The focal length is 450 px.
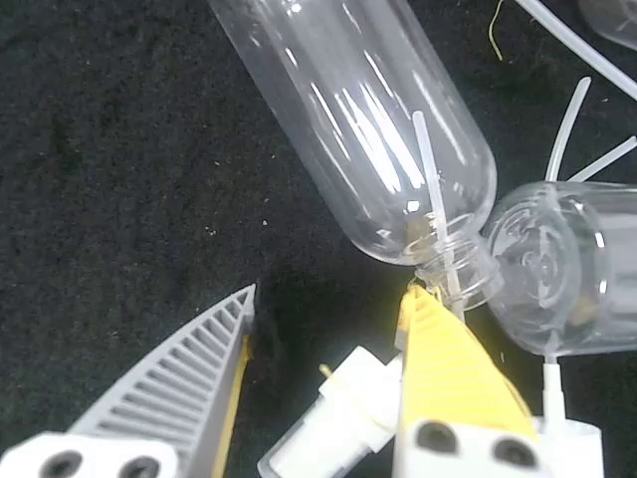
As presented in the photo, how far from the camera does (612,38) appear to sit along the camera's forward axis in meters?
0.14

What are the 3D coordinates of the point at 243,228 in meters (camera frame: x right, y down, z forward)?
(-0.019, -0.001, 0.134)

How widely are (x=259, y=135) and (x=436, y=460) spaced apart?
9.8 centimetres

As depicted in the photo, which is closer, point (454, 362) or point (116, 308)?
point (454, 362)

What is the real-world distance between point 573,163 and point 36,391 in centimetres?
17.5

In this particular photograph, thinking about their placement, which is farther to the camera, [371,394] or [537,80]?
[537,80]

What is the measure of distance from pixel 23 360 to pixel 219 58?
0.338 ft

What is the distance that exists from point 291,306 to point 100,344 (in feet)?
0.18

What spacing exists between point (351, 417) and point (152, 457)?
0.199 feet

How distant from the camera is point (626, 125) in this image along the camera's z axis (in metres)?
0.15

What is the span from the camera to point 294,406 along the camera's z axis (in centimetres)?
13.2

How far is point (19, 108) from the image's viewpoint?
13.0 cm

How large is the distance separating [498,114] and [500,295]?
58 mm

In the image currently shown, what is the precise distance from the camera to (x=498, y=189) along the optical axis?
0.468ft

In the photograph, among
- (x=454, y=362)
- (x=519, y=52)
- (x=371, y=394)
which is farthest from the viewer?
(x=519, y=52)

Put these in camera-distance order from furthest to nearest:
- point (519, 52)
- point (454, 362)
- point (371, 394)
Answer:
point (519, 52) → point (371, 394) → point (454, 362)

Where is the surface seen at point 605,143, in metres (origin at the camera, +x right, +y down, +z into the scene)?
(0.096, -0.029, 0.146)

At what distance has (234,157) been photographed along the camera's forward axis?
13.5 cm

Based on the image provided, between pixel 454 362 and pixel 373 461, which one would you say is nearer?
pixel 454 362

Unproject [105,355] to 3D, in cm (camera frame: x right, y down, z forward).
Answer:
(-5.7, 3.4, 12.8)

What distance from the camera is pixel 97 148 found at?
0.13 meters

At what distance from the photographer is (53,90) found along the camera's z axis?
0.429 feet

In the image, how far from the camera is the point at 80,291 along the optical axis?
0.13 metres
